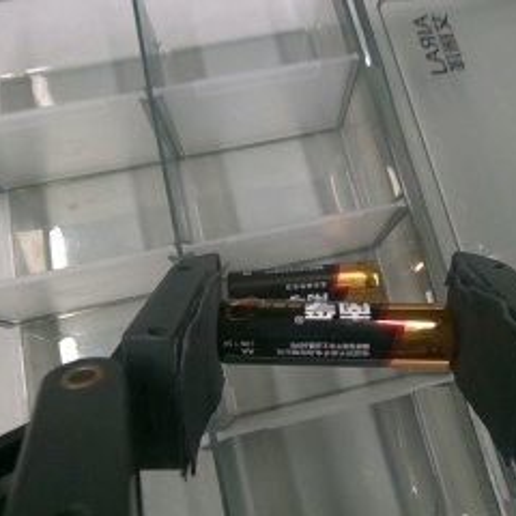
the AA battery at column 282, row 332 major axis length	4.2 cm
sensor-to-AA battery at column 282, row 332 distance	8.3 cm
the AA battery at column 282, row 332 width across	1.1 cm
